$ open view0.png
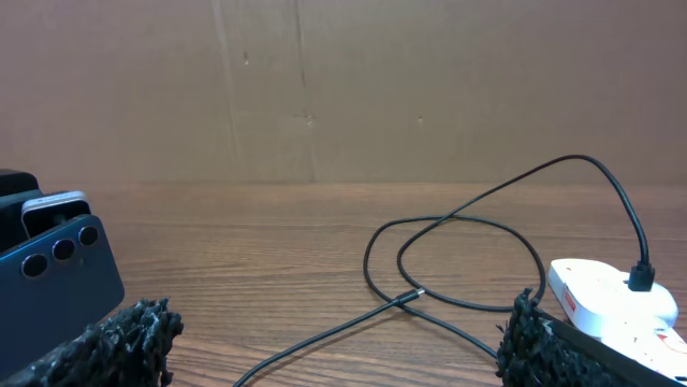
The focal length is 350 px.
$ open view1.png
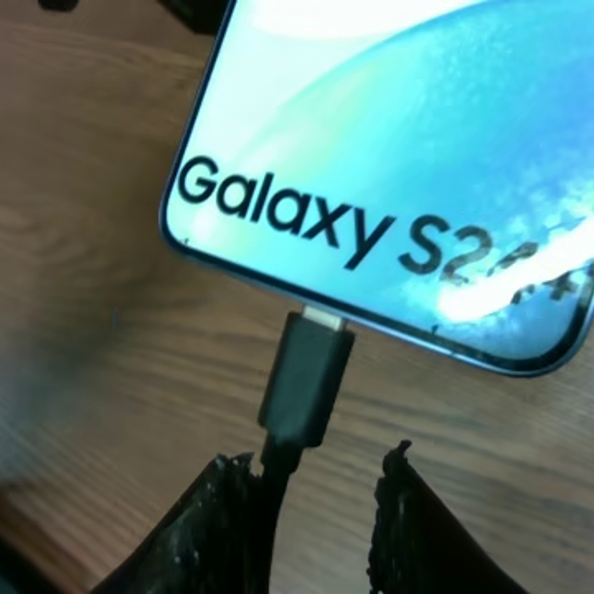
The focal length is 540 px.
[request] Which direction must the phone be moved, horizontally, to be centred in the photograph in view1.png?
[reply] Left
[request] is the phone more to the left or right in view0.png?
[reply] Left
